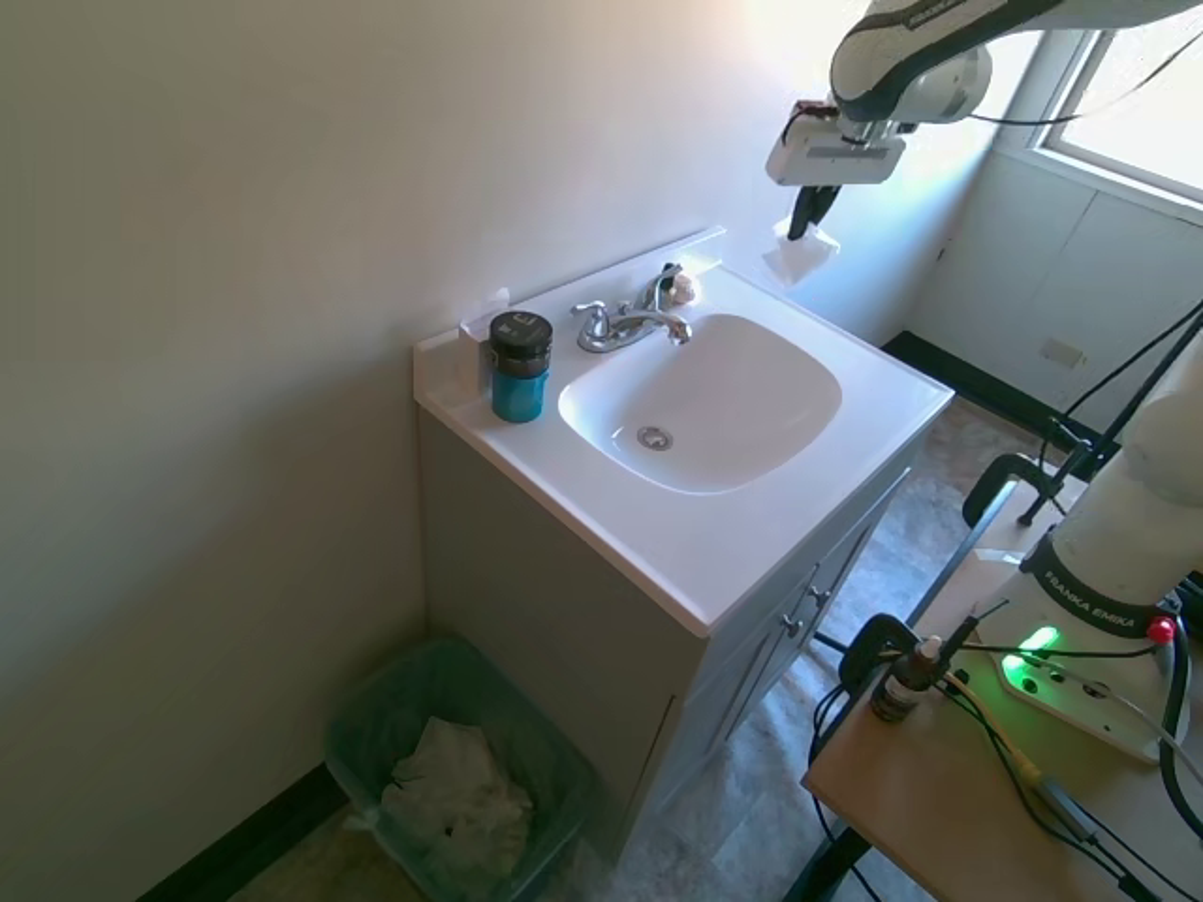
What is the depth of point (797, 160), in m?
0.906
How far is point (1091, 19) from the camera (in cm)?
61.1
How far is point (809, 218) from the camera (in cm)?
100.7
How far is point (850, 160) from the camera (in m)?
0.945
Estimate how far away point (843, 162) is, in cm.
94.2
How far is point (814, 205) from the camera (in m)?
0.992
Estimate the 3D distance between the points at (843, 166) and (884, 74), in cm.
23.1
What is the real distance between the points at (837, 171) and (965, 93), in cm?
19.7
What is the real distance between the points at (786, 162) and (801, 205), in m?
0.109
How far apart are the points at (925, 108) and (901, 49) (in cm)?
8.8
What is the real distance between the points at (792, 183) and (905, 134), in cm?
15.4
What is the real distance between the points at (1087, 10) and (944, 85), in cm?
15.9
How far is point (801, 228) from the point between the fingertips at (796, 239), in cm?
3.0
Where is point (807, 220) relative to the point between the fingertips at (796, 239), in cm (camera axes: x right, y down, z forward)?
0.6, -1.5, -3.6
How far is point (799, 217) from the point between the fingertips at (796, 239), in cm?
4.1
